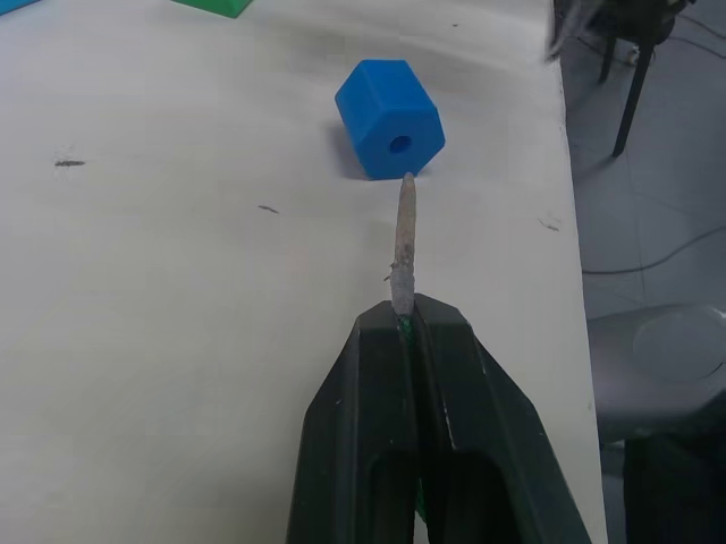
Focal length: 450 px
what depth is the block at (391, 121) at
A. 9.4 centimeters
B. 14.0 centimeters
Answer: B. 14.0 centimeters
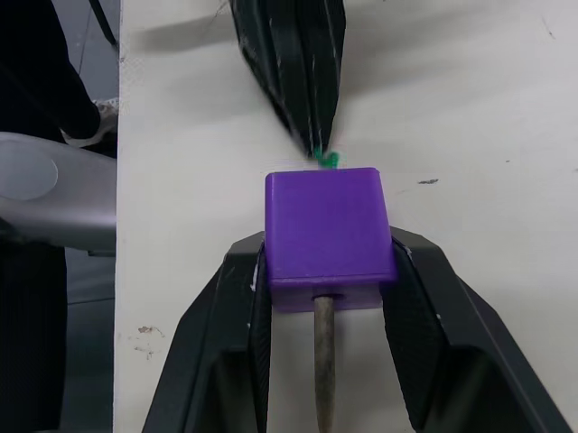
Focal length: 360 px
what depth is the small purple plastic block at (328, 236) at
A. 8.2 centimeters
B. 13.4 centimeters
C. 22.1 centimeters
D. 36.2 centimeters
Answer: A. 8.2 centimeters
